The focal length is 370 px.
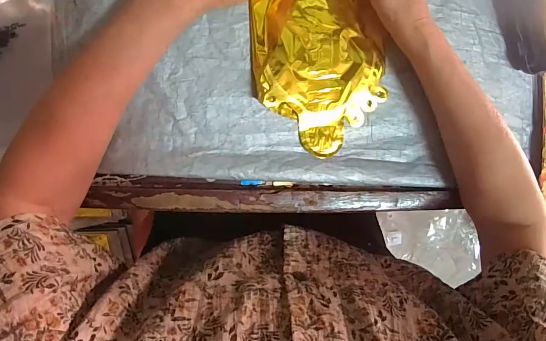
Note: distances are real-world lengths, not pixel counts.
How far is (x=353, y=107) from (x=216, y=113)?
0.418ft

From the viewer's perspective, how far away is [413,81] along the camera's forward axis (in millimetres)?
346

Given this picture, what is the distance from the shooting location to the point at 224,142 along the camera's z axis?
33.0 centimetres

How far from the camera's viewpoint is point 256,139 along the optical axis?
333mm

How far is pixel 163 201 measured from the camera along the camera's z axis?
0.316m

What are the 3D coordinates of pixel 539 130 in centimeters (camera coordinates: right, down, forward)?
(32.8, -4.9, 36.7)

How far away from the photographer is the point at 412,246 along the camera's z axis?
1210mm

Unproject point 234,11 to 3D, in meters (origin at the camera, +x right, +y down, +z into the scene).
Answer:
(-0.032, -0.145, 0.316)

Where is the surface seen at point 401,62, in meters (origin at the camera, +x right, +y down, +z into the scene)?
(0.129, -0.107, 0.344)

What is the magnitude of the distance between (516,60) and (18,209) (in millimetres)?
508

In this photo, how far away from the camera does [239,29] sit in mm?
318

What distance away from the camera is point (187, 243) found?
39.6cm

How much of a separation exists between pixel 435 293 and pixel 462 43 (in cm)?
25.9

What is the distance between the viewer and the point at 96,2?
0.951ft

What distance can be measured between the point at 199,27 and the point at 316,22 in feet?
0.353

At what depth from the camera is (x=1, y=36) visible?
0.278 m
